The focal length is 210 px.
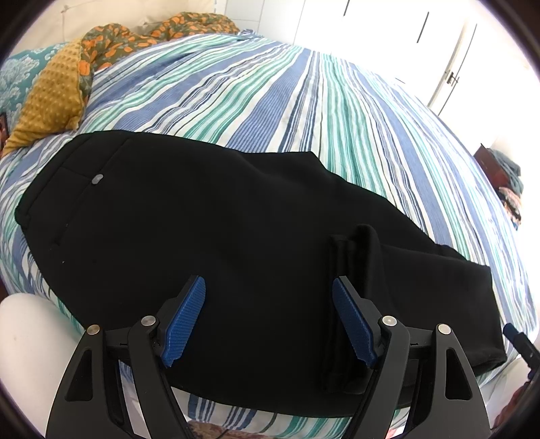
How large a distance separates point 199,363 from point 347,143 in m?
0.37

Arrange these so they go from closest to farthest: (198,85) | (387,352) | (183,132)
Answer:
(387,352) → (183,132) → (198,85)

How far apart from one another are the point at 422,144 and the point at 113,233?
648 mm

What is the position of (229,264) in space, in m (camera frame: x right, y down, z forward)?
(-0.026, 0.029, 0.139)

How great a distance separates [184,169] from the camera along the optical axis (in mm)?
162

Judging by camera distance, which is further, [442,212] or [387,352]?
[442,212]

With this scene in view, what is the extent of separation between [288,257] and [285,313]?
0.137 ft

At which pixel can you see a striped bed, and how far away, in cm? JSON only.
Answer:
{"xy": [304, 111], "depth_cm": 35.6}

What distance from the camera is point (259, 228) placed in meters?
0.16

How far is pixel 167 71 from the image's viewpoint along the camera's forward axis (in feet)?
1.25

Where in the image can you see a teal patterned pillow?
(17, 74)

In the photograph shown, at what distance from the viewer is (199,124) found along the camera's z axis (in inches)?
10.75

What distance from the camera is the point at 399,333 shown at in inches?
2.39

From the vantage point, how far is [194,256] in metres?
0.14

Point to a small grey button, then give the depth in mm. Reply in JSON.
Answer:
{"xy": [97, 179], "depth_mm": 130}

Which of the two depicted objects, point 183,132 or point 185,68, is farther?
point 185,68

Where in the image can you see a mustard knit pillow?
[51,98]

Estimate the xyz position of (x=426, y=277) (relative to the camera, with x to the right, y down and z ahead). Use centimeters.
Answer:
(15.8, 5.4, 15.8)

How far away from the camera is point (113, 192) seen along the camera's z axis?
131mm

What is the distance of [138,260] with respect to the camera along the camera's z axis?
0.12 m

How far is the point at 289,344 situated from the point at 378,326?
0.07 meters
